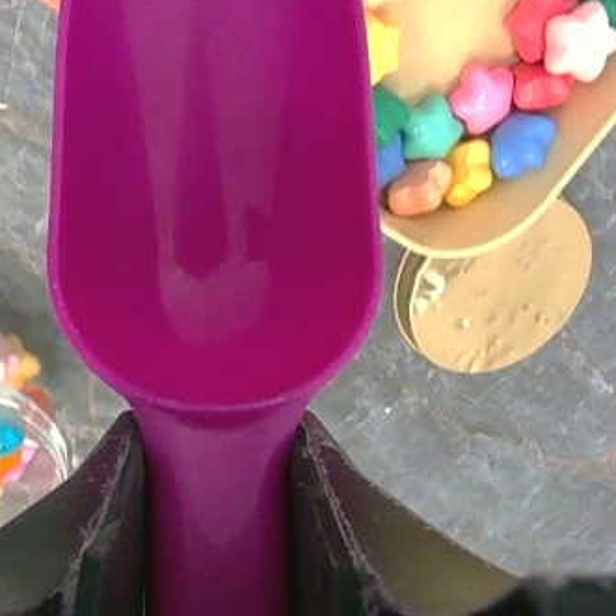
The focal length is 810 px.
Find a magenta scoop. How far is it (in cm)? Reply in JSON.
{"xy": [214, 248], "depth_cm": 15.5}
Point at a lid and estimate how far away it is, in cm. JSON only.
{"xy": [482, 306], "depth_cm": 32.2}
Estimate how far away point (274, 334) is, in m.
0.142
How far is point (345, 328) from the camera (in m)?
0.133
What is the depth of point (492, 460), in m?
0.394
